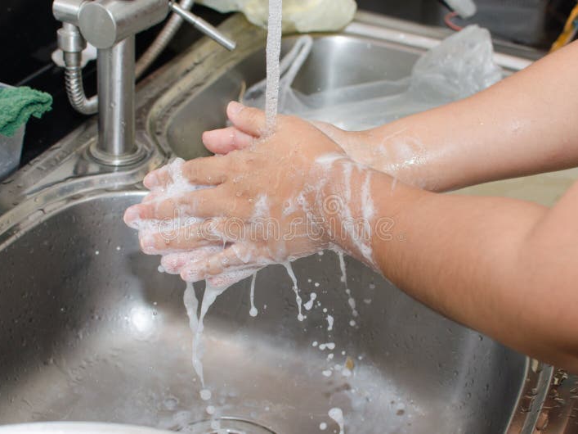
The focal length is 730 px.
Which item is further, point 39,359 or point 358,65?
point 358,65

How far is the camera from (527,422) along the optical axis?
684mm

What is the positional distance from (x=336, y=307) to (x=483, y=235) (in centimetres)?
48

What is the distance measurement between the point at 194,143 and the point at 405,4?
0.65m

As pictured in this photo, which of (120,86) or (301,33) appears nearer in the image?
(120,86)

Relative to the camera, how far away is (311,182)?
0.67 metres

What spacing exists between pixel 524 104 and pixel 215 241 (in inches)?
14.0

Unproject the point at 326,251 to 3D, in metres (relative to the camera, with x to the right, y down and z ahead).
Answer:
(0.05, 0.04, 0.94)

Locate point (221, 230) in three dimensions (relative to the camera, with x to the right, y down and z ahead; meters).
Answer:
(-0.07, 0.01, 0.75)

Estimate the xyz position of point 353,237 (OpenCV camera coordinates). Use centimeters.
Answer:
(6, 2, 64)

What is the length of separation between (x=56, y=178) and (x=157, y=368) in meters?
0.28

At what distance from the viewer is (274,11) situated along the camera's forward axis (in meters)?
0.70

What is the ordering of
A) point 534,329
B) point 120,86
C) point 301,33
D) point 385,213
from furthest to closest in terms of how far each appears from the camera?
point 301,33 → point 120,86 → point 385,213 → point 534,329

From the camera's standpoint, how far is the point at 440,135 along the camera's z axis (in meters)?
0.80

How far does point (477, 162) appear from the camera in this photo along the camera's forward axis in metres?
0.79

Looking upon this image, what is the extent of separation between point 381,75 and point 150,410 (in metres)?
0.75

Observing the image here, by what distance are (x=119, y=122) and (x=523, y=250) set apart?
60 centimetres

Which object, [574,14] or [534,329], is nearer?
[534,329]

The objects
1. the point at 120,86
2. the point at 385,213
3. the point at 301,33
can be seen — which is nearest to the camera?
the point at 385,213

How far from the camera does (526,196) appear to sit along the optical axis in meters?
1.09

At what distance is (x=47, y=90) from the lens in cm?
105

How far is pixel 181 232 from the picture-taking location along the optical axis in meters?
0.78

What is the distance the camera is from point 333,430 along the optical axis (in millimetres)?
920
